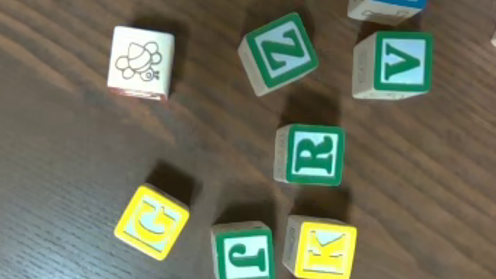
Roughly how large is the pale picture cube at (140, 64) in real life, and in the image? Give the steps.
Actual size: about 3.3 cm
Edges: (136, 97), (145, 31)
Apparent size = sqrt((145 - 136)^2 + (97 - 31)^2) = 67 px
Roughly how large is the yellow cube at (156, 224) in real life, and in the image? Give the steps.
Actual size: about 3.0 cm
Edges: (126, 207), (177, 236)
Apparent size = sqrt((177 - 126)^2 + (236 - 207)^2) = 59 px
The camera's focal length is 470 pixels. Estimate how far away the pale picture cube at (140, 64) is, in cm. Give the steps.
Depth = focal length * actual size / apparent size = 470 * 3.3 / 67 = 23.1 cm
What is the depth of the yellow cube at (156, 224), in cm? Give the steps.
Depth = focal length * actual size / apparent size = 470 * 3.0 / 59 = 23.9 cm
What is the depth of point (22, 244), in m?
0.27
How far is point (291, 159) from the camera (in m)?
0.24
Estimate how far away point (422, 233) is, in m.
0.28
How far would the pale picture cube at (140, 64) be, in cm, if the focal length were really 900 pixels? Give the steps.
Depth = focal length * actual size / apparent size = 900 * 3.3 / 67 = 44.3 cm
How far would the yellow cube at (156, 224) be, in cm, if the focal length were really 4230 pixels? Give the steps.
Depth = focal length * actual size / apparent size = 4230 * 3.0 / 59 = 215.1 cm
